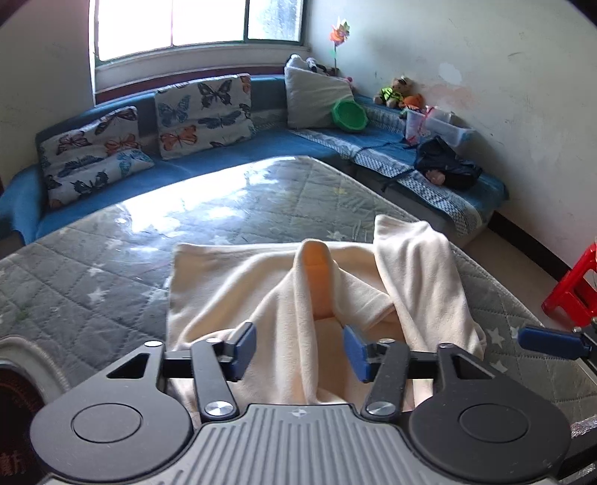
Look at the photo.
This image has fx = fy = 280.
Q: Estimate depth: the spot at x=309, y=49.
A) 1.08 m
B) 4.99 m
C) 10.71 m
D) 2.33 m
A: D
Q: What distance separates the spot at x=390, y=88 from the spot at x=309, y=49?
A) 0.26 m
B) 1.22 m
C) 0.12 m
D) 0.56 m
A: B
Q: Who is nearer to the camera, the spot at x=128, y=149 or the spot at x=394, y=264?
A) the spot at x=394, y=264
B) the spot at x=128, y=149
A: A
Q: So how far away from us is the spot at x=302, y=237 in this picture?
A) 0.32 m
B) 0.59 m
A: A
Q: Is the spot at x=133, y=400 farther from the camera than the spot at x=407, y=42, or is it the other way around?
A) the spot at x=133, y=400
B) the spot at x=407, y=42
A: B
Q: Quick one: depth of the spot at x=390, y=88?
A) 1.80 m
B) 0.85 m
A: A
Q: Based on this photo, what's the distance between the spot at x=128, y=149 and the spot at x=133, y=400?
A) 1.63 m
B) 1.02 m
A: A
